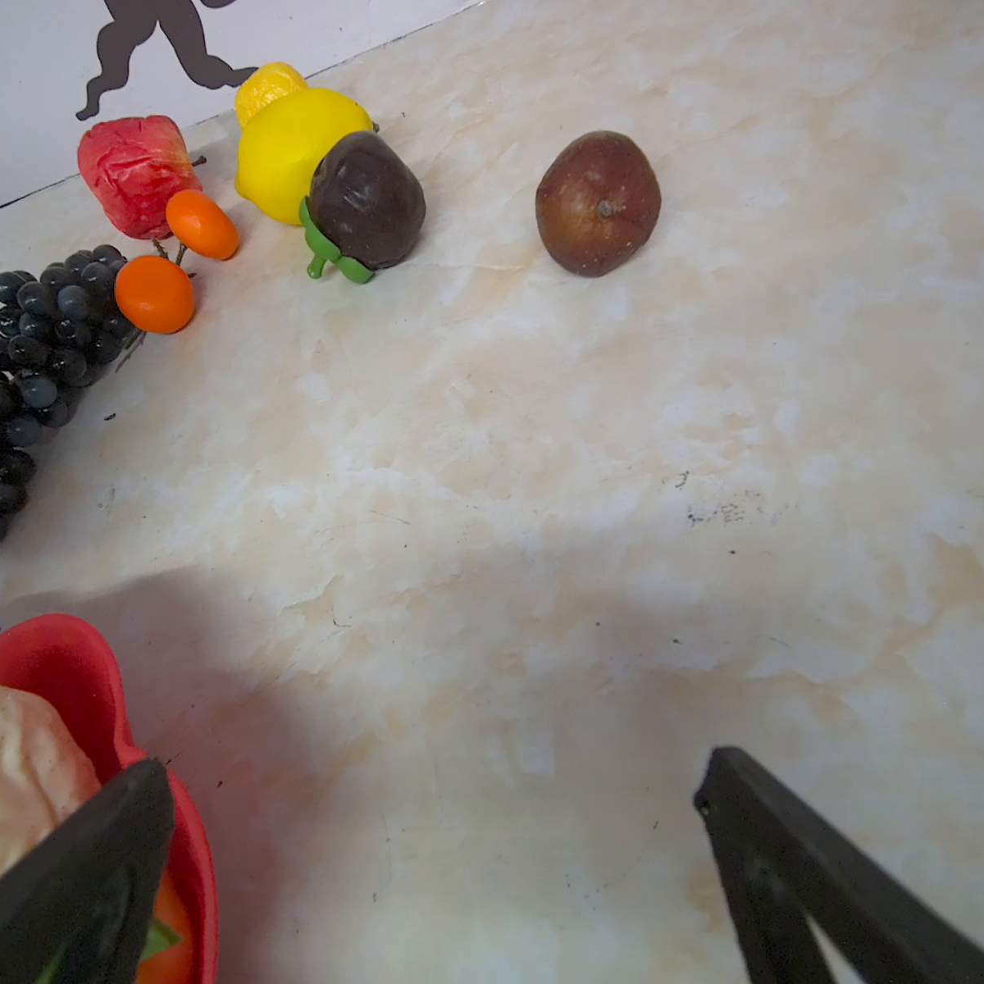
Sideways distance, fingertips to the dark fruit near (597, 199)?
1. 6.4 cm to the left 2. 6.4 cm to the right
2
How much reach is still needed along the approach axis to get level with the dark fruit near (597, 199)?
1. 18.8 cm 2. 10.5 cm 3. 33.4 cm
1
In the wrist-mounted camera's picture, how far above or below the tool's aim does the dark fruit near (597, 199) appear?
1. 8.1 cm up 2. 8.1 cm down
1
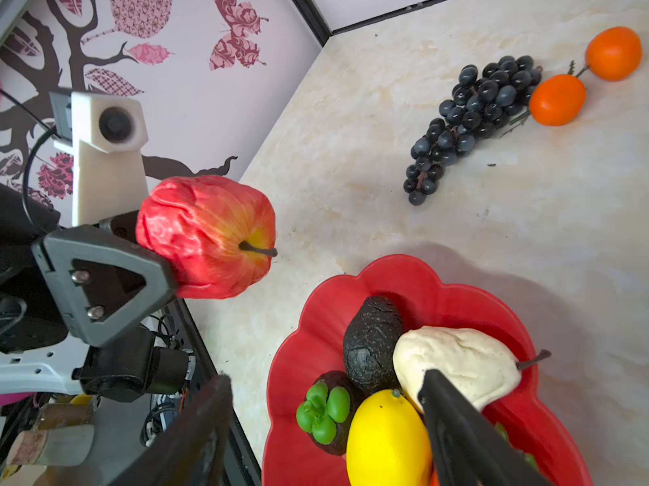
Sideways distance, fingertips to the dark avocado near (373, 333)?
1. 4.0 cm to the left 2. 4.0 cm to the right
2
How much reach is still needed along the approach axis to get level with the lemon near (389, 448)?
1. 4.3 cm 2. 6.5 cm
1
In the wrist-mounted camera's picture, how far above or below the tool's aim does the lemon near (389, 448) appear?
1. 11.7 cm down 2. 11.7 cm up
1
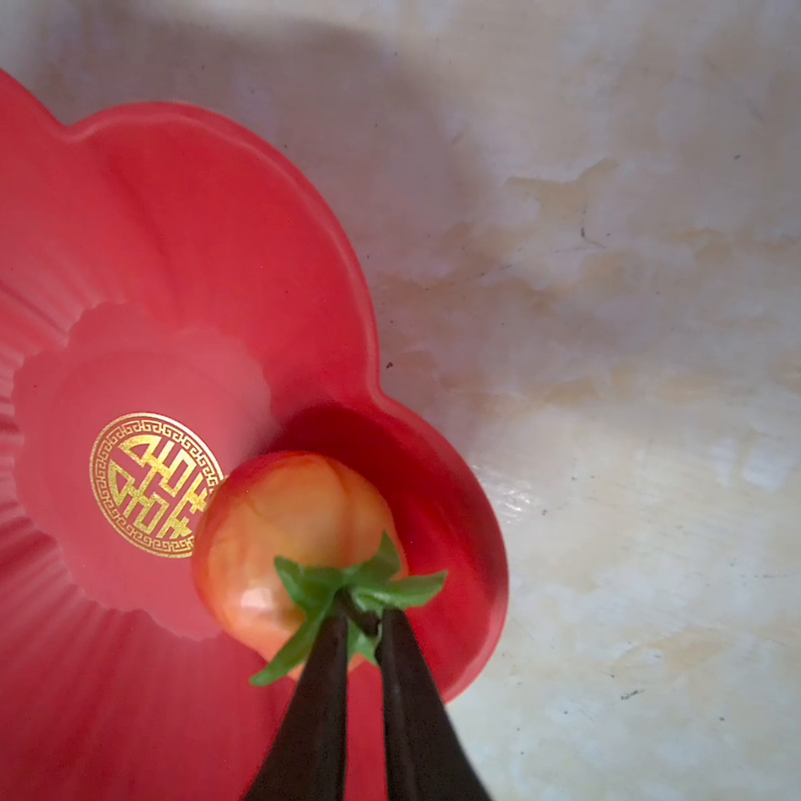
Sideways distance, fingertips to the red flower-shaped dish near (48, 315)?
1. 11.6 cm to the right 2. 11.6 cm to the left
2
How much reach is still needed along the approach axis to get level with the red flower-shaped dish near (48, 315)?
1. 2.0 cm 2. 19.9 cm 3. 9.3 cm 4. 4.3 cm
3
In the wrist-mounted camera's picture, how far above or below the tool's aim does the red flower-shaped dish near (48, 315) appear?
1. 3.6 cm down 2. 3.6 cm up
2
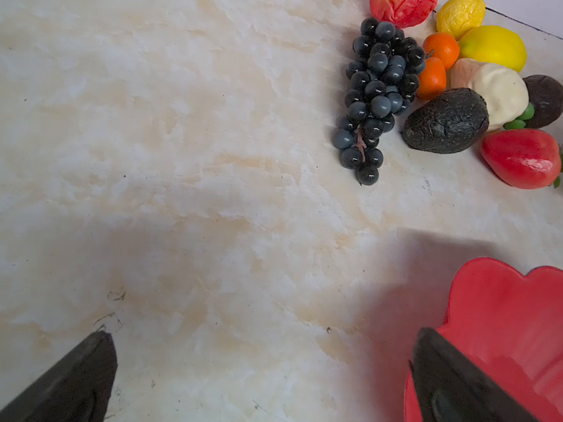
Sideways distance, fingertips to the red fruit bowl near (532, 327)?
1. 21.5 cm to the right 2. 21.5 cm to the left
1
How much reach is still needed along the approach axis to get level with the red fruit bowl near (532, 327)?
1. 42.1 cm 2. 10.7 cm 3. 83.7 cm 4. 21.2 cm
2
